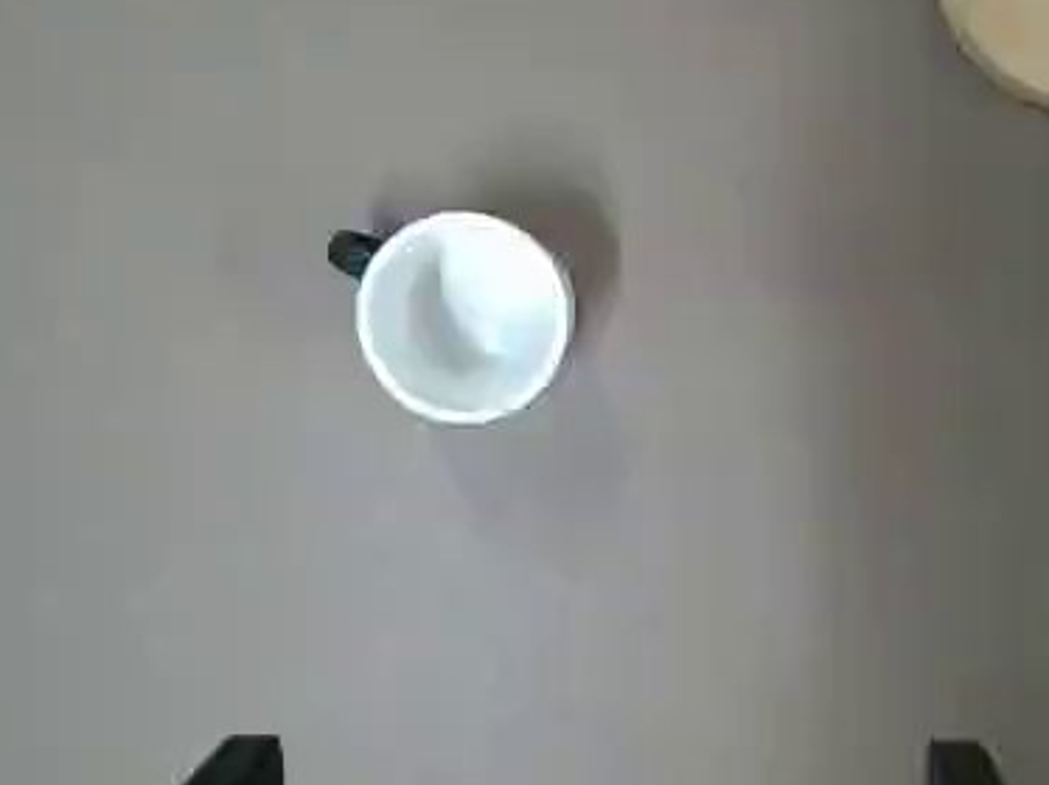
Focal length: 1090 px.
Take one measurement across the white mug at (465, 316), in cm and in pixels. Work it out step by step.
True size ≈ 10.3 cm
Opposite edges: (360, 336), (573, 297)
Apparent size = √((573 - 360)² + (336 - 297)²) = 217 px
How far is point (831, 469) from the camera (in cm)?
59.0
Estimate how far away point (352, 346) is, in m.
0.584
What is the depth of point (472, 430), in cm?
58.9
